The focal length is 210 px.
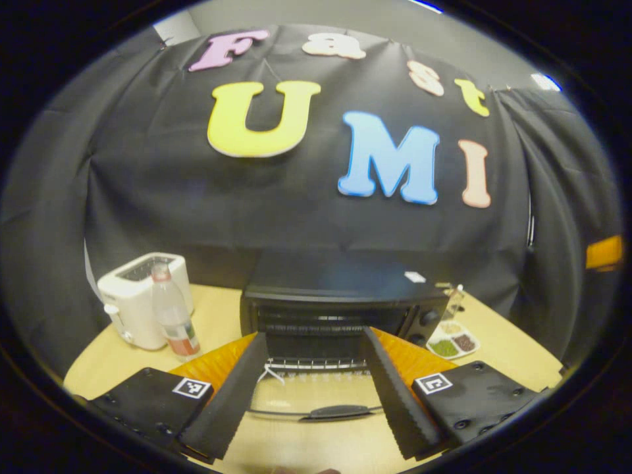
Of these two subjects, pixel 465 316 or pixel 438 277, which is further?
pixel 438 277

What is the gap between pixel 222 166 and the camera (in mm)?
530

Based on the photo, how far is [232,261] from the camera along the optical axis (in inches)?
24.35

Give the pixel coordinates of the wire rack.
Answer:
(316, 363)

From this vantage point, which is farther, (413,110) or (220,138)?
(413,110)

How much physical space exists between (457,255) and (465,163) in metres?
0.422

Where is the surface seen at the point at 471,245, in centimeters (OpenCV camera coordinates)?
(64.2, 3.7, 69.8)

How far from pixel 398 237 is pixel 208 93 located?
0.856 m

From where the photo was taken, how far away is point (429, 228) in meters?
0.663

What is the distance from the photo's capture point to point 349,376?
31.9 cm

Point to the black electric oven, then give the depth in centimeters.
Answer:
(340, 298), 28.9 centimeters

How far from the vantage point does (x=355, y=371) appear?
0.333 meters

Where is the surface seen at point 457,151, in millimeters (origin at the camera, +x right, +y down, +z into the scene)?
(559, -385, 626)

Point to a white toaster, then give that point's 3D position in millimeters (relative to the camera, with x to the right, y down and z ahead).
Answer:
[141, 298], at (-321, 128, 272)

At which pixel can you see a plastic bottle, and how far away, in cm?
(174, 322), 26.2 cm

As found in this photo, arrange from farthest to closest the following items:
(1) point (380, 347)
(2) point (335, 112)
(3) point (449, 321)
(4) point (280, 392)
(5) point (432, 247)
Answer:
1. (5) point (432, 247)
2. (2) point (335, 112)
3. (3) point (449, 321)
4. (4) point (280, 392)
5. (1) point (380, 347)

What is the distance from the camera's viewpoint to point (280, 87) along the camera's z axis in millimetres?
525

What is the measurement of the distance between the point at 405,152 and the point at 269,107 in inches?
18.57

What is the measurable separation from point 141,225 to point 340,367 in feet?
2.426

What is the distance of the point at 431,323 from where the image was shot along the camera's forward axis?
0.306 metres

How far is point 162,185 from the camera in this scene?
1.663 ft

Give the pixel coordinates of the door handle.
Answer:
[340,412]
